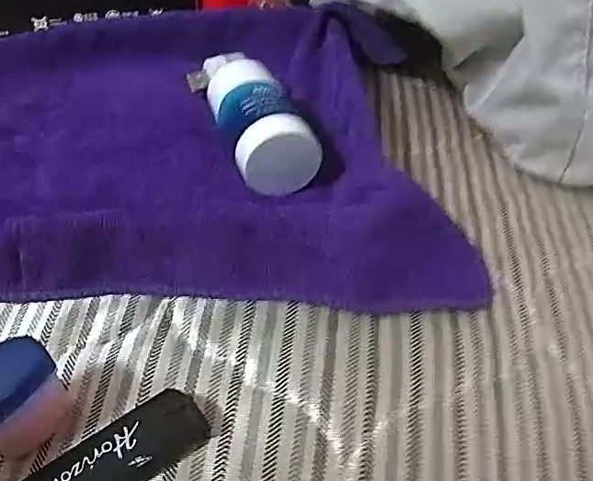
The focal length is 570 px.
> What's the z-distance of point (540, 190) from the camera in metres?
0.280
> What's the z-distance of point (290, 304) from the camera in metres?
0.216
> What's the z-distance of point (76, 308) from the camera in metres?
0.212
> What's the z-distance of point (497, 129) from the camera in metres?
0.287
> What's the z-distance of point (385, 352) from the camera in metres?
0.202
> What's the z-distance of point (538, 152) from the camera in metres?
0.275
